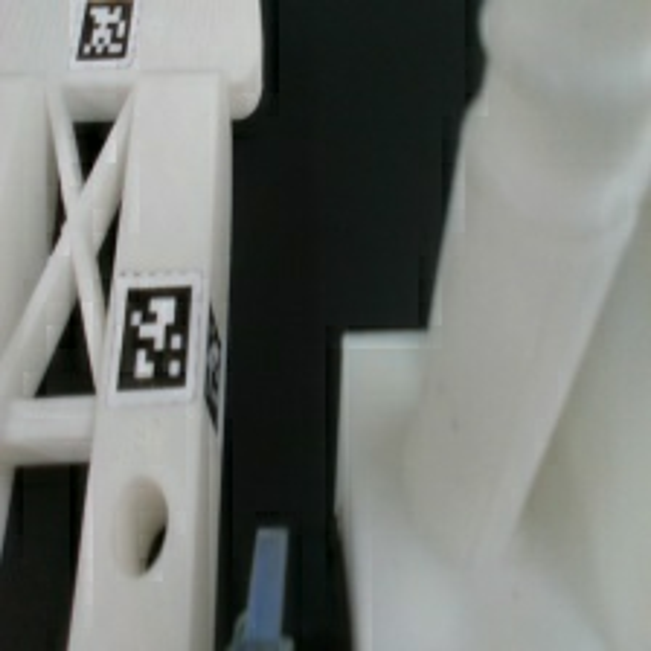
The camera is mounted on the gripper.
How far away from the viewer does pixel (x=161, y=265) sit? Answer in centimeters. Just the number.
15
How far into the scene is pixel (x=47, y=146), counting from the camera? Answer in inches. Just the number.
7
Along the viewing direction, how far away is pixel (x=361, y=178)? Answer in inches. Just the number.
8
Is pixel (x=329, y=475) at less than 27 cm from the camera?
yes
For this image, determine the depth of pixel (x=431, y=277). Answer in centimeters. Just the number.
18
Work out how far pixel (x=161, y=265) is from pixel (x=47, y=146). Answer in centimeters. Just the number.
7
